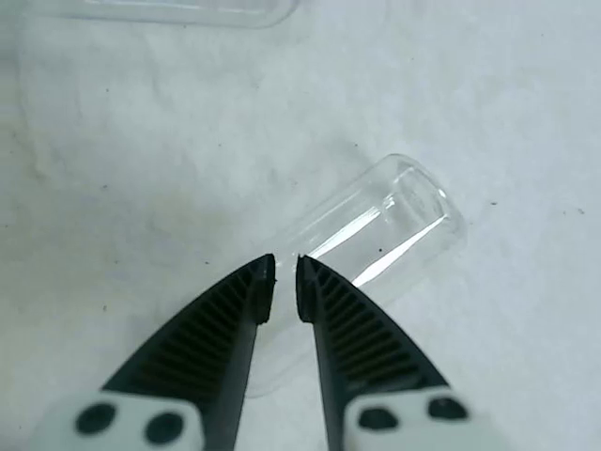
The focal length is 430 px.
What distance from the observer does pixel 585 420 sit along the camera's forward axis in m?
0.224

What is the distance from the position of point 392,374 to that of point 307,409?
0.112 m

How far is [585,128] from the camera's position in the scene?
0.715 ft

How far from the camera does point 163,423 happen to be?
7.5 cm

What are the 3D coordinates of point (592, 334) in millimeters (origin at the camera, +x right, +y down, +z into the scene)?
(156, 61, 224)

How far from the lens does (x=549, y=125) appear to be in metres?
0.216

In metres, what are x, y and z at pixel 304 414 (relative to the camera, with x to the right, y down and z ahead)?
(0.004, 0.086, 0.188)

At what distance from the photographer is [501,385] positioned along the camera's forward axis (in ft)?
0.706

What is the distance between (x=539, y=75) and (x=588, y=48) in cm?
3.2

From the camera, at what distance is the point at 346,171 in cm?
20.1

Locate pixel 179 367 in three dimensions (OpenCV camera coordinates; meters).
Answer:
(-0.025, 0.032, 0.091)

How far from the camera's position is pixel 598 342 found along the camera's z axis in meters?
0.224

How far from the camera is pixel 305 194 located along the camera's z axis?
0.198m

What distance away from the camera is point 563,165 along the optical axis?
0.218 meters

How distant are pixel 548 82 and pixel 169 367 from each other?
0.723ft
